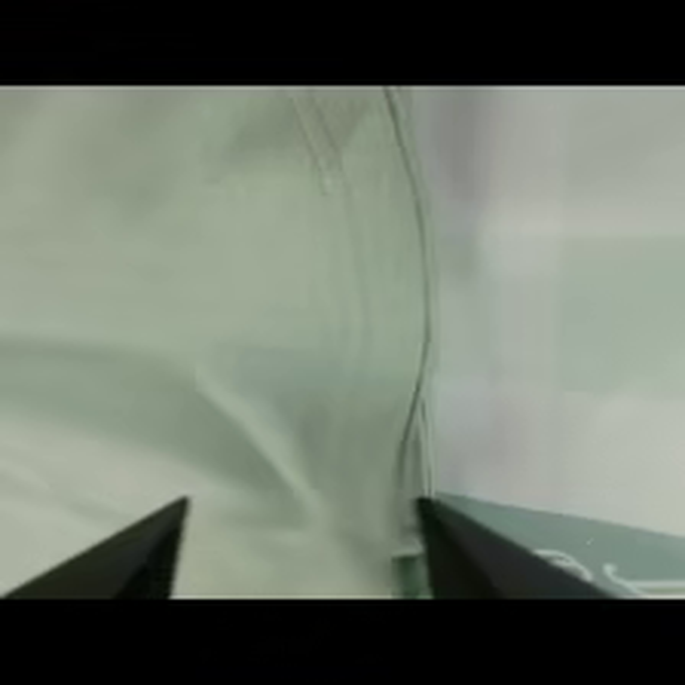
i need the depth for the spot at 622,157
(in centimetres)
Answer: 16.2 centimetres.
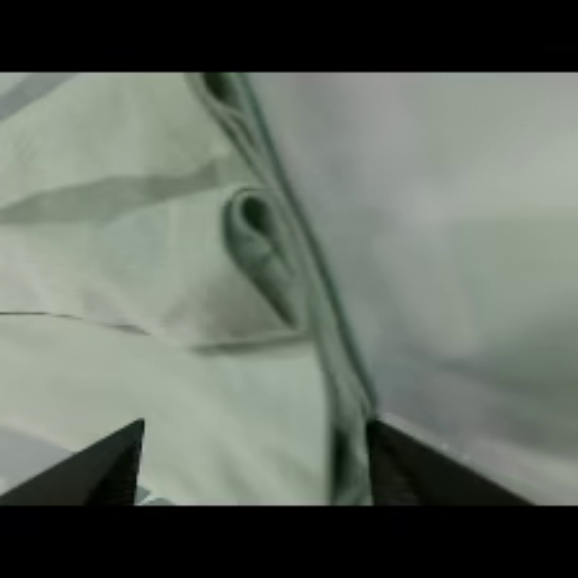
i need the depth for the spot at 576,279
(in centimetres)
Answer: 12.9 centimetres.
